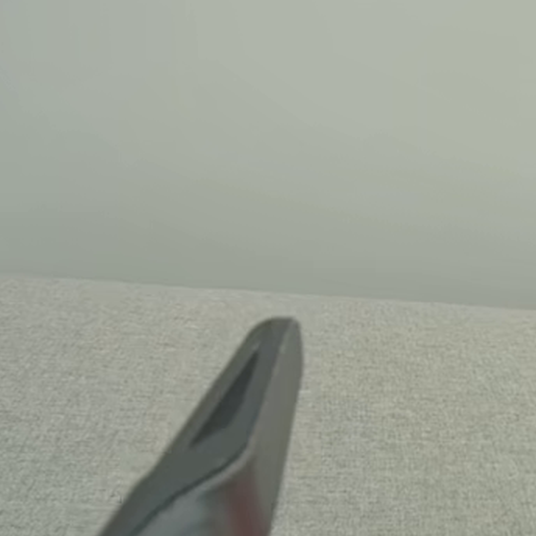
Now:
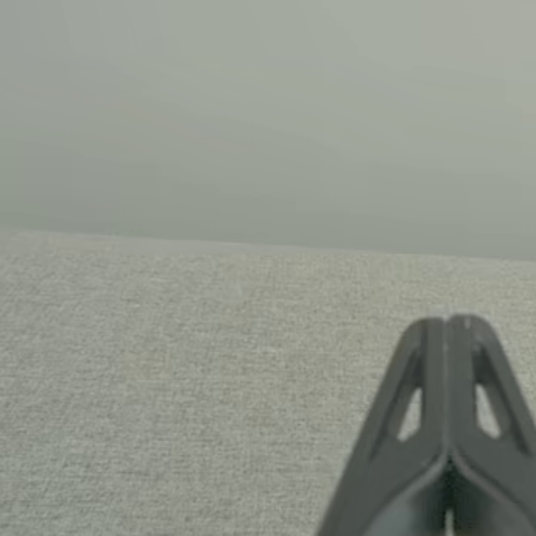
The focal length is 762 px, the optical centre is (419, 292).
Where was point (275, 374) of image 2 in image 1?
[302, 414]
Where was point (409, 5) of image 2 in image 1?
[424, 70]
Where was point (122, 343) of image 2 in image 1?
[161, 384]
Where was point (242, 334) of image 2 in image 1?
hidden
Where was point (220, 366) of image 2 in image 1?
hidden
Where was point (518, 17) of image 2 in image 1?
[526, 81]
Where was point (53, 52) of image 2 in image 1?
[90, 111]
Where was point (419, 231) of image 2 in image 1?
[432, 281]
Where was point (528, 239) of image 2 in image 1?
out of view
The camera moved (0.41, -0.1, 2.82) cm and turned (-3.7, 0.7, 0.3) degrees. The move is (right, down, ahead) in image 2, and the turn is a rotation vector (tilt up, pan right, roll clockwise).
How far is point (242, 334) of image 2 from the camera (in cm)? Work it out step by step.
Match in image 1: hidden, so can't triangulate
Depth ≈ 35.7 cm
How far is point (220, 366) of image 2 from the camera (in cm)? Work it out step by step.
Match in image 1: hidden, so can't triangulate
Depth ≈ 33.1 cm
